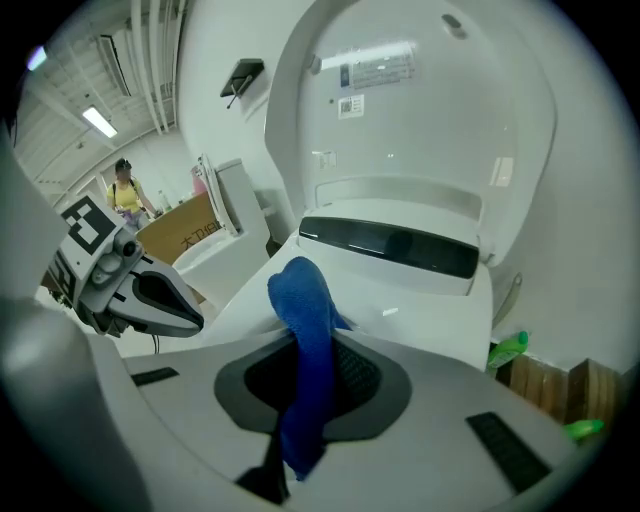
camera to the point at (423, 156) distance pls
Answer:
Around 17.4 cm.
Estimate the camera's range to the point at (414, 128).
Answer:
Around 16.3 cm.
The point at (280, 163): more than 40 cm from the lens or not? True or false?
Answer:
False.
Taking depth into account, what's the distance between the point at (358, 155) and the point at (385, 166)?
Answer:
Around 5.4 cm.
